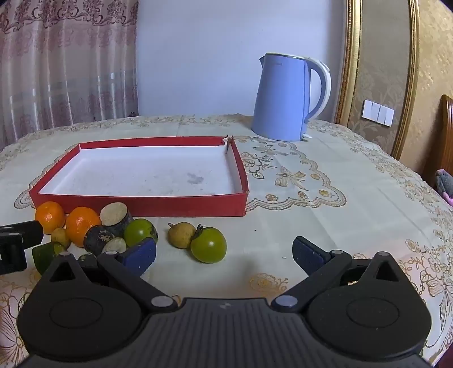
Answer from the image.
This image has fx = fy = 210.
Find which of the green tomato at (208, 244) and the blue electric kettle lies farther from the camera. the blue electric kettle
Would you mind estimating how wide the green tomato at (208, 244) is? ~34 millimeters
